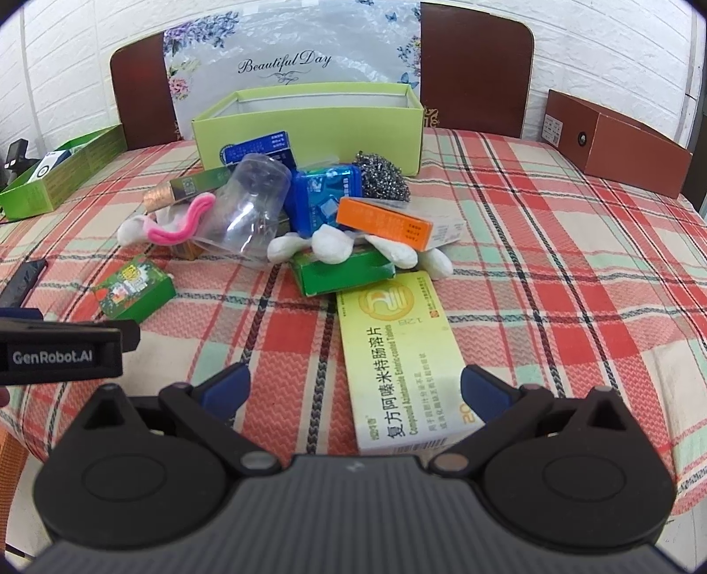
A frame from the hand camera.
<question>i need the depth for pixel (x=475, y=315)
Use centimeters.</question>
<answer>About 22.2 centimeters.</answer>
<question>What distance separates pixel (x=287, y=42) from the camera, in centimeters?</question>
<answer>About 44.6 centimeters.</answer>
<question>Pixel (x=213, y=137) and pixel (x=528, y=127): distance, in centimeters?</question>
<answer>About 56.2 centimeters.</answer>
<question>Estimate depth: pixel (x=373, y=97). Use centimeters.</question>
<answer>About 44.0 centimeters.</answer>
